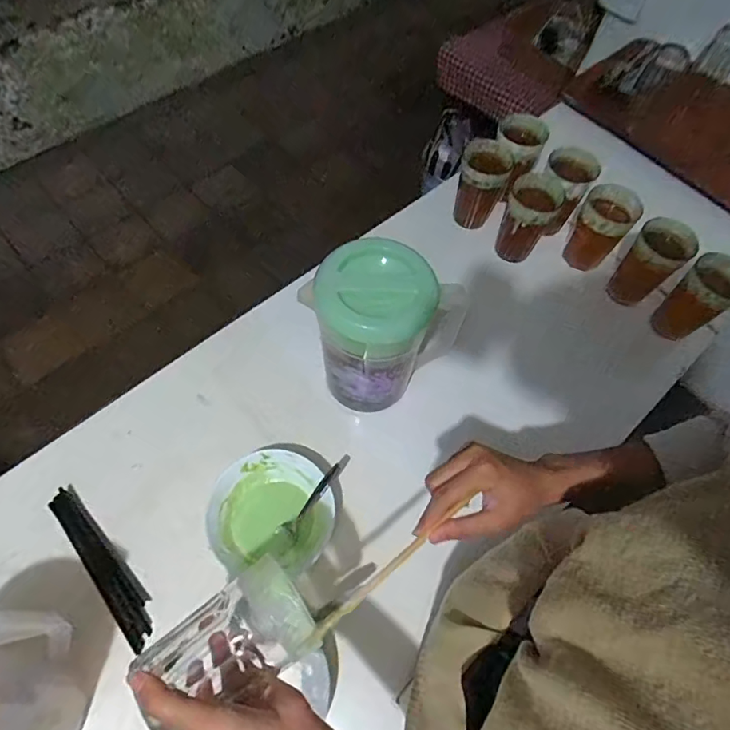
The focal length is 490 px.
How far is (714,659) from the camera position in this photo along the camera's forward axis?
0.195 metres

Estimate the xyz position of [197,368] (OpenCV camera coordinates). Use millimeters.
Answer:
(-230, 5, 677)

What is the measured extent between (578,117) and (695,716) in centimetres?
106.4

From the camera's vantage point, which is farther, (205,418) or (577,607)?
(205,418)

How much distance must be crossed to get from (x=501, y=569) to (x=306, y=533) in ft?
0.805

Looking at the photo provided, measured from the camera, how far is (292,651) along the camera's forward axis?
35.9 centimetres

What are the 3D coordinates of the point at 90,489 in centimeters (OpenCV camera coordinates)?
(-34.0, 15.5, 61.1)

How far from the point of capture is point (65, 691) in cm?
49.8

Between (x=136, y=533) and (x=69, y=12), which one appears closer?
(x=136, y=533)

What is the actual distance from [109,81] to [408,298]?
77.73 inches

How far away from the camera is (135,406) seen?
663 millimetres

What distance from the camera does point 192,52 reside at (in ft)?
6.492

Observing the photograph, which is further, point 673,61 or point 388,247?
point 673,61

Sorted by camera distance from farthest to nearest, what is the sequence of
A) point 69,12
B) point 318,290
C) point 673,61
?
point 69,12 > point 673,61 > point 318,290

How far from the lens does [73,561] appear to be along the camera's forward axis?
0.581 m

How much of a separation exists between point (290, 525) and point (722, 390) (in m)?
1.178

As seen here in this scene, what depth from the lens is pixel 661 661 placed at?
0.215m

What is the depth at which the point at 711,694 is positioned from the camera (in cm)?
19.1

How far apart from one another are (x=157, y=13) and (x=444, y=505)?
2164 millimetres

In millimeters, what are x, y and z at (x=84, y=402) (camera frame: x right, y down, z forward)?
(-928, 124, 1631)

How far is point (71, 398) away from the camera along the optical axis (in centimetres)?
164.1

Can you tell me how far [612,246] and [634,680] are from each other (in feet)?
2.261

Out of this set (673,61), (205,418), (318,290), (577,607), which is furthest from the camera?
(673,61)
